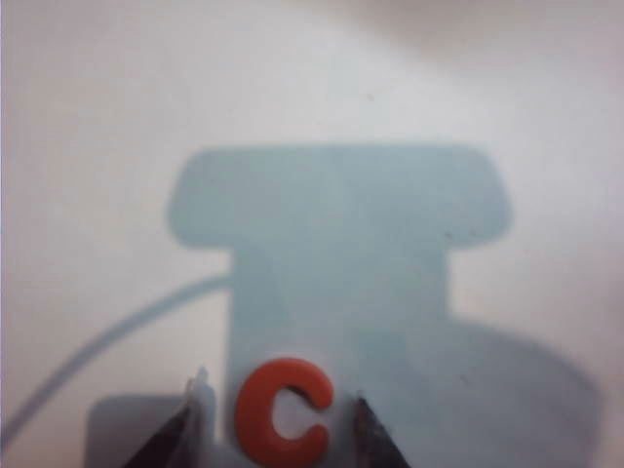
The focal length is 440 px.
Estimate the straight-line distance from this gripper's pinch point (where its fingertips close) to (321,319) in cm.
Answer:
2.1

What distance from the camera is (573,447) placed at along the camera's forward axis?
0.319ft

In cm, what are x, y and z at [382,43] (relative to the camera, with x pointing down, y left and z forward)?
(-4.6, -1.6, 10.8)

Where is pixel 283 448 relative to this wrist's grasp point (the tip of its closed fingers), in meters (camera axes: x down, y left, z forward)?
(0.010, -0.001, 0.001)

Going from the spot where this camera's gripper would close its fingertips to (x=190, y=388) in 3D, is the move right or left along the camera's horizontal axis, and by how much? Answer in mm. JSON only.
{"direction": "left", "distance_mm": 21}

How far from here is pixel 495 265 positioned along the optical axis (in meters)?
0.101

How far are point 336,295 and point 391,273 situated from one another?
0.54 inches

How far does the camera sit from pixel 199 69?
4.36 inches

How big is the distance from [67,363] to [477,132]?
0.112m

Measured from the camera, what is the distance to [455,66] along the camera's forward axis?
0.347 ft

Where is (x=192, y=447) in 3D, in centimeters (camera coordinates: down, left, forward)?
(4.3, 2.5, 8.9)

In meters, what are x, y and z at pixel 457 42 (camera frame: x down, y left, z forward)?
(-0.045, -0.033, 0.106)

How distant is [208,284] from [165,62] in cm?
5.6

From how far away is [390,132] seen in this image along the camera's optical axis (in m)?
0.106

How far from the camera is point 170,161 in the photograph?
10.9cm

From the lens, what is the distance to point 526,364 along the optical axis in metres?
0.099

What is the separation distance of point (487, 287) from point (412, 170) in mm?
32

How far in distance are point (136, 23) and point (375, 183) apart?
0.239ft

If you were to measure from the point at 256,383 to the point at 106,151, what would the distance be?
6.7 centimetres

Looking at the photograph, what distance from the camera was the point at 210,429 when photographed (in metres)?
0.101

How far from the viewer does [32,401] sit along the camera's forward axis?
0.107 meters
